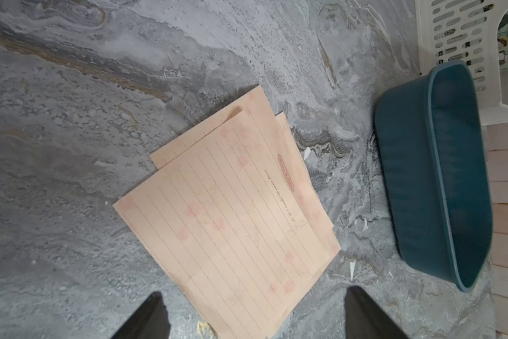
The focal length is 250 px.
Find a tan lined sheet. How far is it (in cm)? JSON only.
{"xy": [219, 221], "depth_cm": 17.9}
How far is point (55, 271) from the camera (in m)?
0.128
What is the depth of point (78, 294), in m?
0.133
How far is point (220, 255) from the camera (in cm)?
17.9
